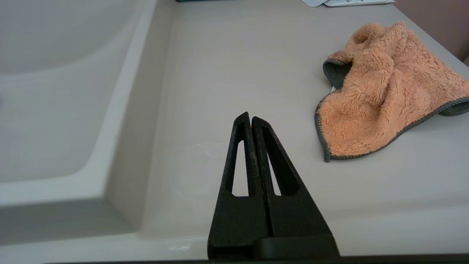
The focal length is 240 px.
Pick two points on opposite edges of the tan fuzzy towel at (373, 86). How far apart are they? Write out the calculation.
Actual size ~ 14.2 cm
Endpoints: (315, 111), (438, 59)
Size in the image = sqrt((438 - 315)**2 + (111 - 59)**2) = 134 px
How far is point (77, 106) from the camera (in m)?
0.311
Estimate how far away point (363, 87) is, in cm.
22.5
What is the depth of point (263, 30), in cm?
33.8
